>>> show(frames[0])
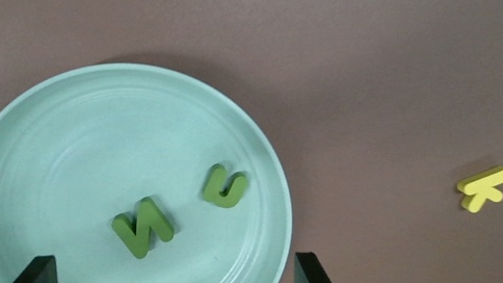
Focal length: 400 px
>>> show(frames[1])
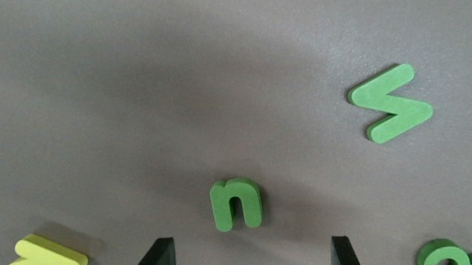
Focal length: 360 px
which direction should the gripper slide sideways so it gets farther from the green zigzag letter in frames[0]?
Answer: Right.
